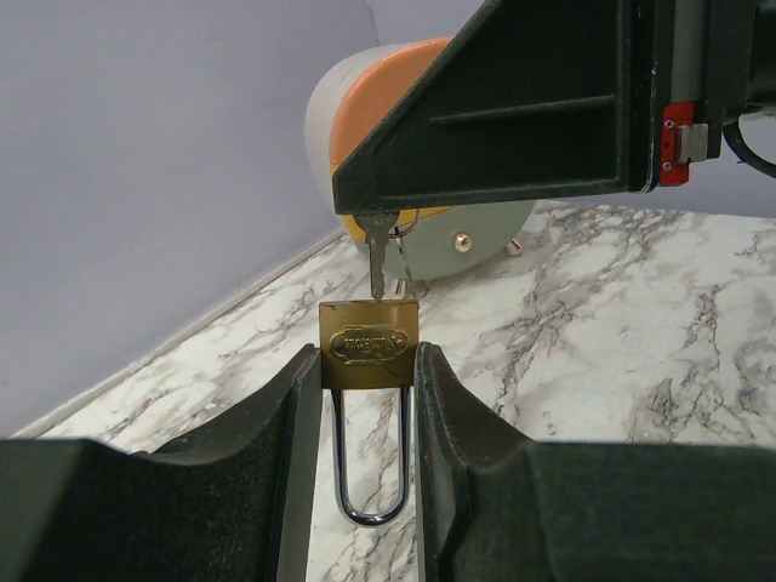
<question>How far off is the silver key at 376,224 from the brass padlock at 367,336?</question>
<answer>approx. 0.035 meters</answer>
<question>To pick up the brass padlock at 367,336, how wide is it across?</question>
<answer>approx. 0.029 meters</answer>
